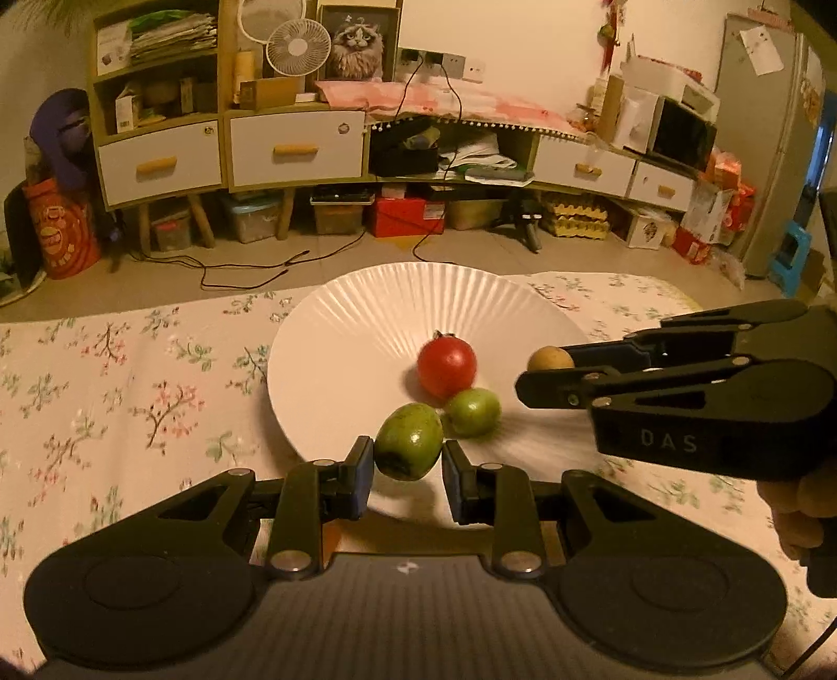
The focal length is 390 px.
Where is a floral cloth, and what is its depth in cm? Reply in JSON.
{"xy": [131, 408], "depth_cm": 21.5}
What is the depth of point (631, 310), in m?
0.365
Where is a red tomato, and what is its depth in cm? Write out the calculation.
Pixel: (448, 366)
Edge pixels: (421, 387), (470, 345)
Span in the image = √((470 − 421)² + (387 − 345)²) = 65 px
Physical span ≈ 4.0 cm
Depth = focal length × physical span / span in the image = 390 × 4.0 / 65 = 24.0 cm
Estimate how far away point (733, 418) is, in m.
0.071
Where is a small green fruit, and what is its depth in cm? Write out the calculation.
Pixel: (472, 412)
Edge pixels: (463, 391), (483, 436)
Span in the image = √((483 − 463)² + (436 − 391)²) = 49 px
Physical span ≈ 2.9 cm
Depth = focal length × physical span / span in the image = 390 × 2.9 / 49 = 23.1 cm
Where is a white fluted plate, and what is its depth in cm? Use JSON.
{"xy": [366, 314], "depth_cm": 27.4}
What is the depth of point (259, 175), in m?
0.919
